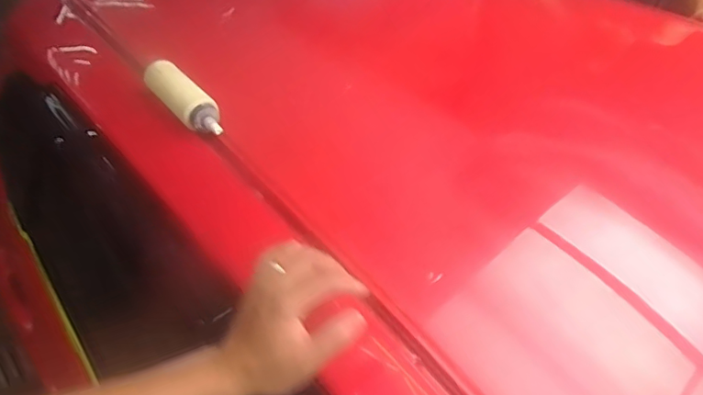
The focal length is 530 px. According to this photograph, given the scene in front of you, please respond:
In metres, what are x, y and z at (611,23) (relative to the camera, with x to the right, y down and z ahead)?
(0.712, -0.476, 1.456)

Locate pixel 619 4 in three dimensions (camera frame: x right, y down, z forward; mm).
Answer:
(750, -539, 1487)

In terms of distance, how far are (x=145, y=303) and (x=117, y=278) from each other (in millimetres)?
142

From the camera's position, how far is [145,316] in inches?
74.67

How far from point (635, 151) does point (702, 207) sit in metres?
0.11

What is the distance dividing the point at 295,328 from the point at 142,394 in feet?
0.44

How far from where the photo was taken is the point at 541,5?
142.5cm

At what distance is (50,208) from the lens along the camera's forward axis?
1649 millimetres

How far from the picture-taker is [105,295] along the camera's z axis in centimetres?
184.5

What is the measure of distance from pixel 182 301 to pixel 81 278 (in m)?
0.34

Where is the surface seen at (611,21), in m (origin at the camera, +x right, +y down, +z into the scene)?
(0.714, -0.482, 1.462)

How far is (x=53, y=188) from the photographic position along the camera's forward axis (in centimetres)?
158.1

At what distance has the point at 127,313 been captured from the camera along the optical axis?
6.114 ft

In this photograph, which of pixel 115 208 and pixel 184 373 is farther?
pixel 115 208

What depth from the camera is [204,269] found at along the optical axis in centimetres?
184.8

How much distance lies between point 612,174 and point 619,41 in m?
0.86

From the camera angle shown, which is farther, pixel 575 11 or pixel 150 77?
pixel 575 11

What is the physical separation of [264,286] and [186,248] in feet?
4.58

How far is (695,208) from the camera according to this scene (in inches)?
26.93

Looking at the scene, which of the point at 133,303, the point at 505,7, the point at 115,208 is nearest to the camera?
the point at 505,7

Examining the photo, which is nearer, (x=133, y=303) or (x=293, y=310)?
(x=293, y=310)

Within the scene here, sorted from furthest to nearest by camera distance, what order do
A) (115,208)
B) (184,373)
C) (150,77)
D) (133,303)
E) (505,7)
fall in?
(133,303) > (115,208) > (505,7) > (150,77) > (184,373)

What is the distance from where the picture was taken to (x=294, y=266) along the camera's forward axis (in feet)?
1.67
